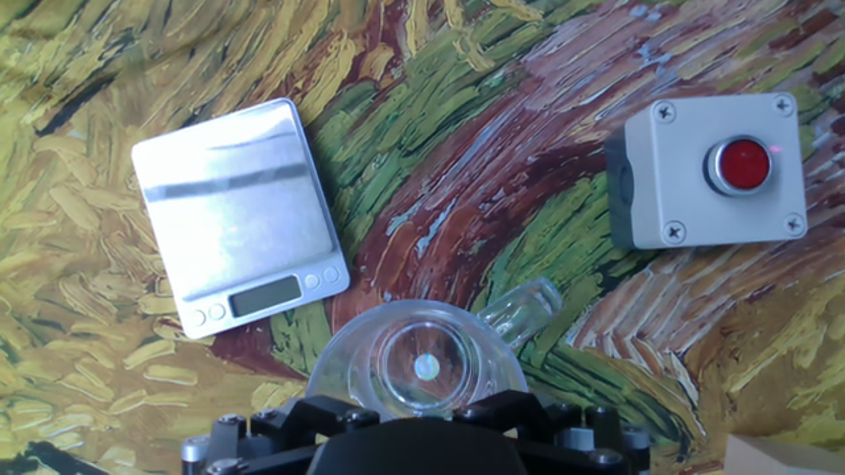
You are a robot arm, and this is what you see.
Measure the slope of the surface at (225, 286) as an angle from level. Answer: Around 2°
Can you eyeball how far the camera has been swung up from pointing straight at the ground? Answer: Around 2°
